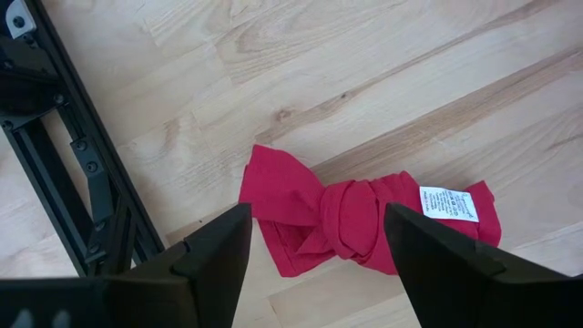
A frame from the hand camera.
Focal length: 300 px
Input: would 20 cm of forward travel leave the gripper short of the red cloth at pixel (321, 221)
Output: no
